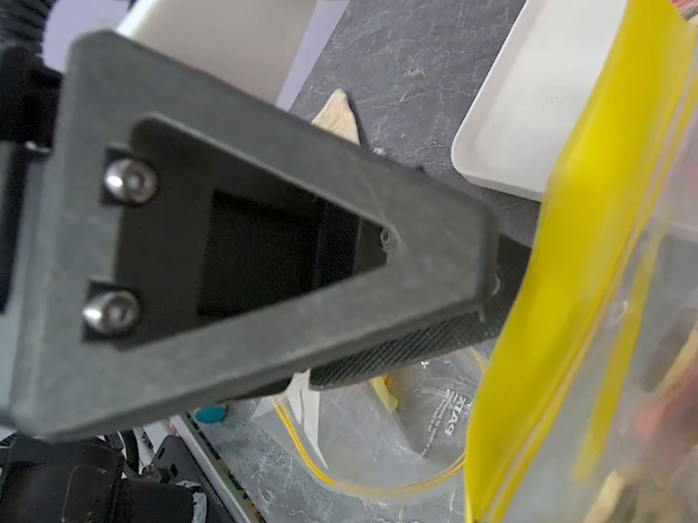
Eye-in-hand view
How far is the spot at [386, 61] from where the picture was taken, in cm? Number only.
56.4
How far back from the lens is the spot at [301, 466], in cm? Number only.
40.5
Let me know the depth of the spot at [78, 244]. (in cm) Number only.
9.8
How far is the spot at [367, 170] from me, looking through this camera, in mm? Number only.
85
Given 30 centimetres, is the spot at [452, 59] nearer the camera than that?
nope
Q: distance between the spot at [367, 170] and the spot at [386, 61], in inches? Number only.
20.3
